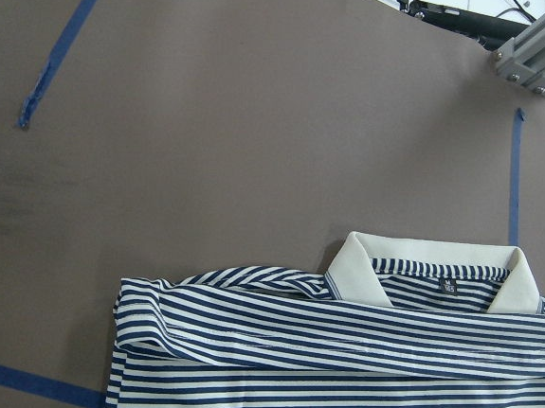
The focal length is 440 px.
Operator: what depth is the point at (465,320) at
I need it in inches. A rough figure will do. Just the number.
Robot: 13
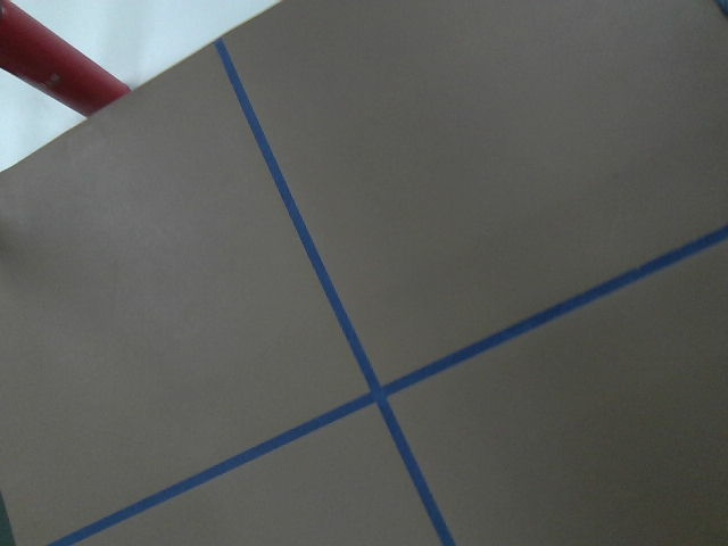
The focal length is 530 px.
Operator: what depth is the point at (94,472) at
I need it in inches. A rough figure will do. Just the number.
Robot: 20
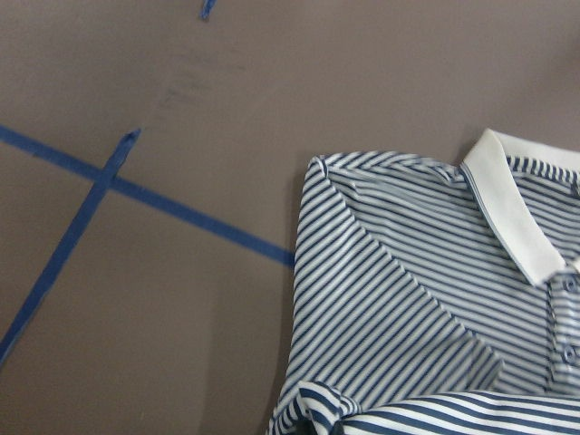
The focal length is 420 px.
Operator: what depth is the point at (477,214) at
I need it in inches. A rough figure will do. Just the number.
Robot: 12
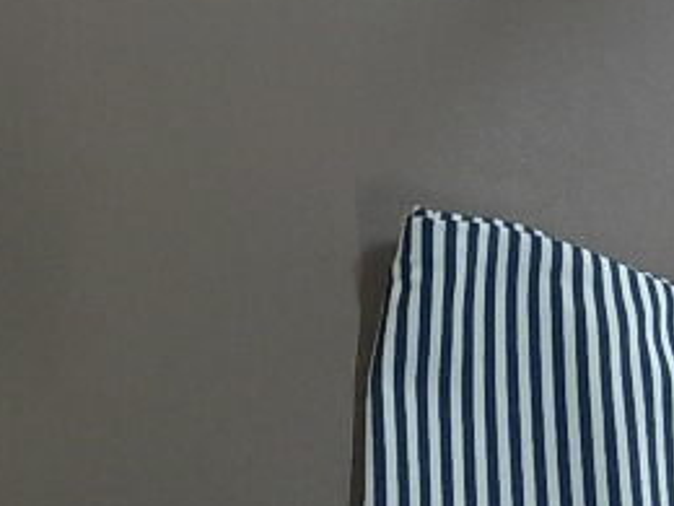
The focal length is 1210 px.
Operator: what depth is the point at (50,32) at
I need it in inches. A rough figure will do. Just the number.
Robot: 13
